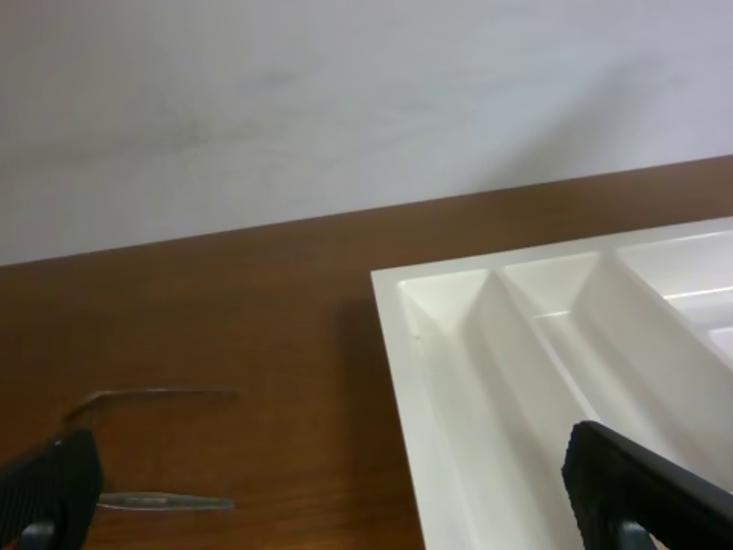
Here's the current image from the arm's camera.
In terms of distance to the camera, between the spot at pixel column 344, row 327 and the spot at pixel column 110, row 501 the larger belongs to the spot at pixel column 344, row 327.
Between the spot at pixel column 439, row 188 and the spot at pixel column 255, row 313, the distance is twenty-nine centimetres.
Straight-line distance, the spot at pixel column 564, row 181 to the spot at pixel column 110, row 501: fifty-seven centimetres.
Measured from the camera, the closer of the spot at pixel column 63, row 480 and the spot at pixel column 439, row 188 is the spot at pixel column 63, row 480.
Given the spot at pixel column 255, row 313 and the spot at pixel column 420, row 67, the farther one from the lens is the spot at pixel column 420, row 67.
